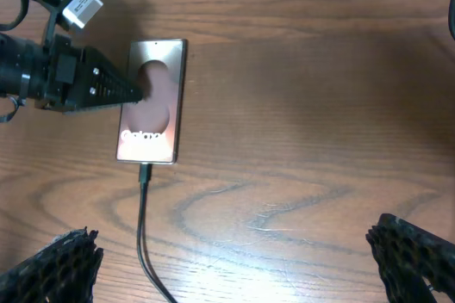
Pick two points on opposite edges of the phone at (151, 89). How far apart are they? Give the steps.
True size ≈ 16.3 cm
Endpoints: (146, 161), (156, 40)
Apparent size = √((156 − 146)² + (161 − 40)²) = 121 px
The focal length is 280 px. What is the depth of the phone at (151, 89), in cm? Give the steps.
Depth = focal length × true size ÷ apparent size = 280 × 16.3 ÷ 121 = 37.7 cm
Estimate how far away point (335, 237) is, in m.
0.289
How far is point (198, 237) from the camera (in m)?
0.321
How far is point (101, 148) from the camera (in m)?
0.369
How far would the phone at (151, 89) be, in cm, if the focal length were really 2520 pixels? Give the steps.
Depth = focal length × true size ÷ apparent size = 2520 × 16.3 ÷ 121 = 339.5 cm
